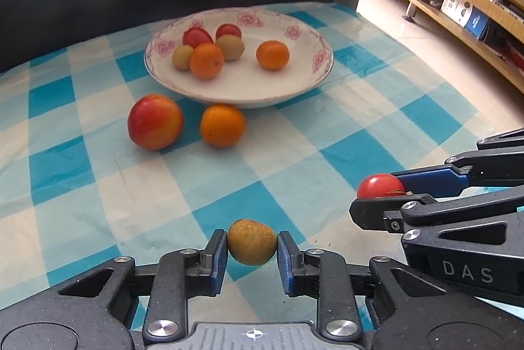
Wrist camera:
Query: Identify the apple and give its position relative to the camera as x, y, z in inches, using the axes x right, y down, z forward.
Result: [-2.8, -1.2, 8.1]
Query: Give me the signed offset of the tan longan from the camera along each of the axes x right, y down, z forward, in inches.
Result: [-0.1, 1.4, 5.6]
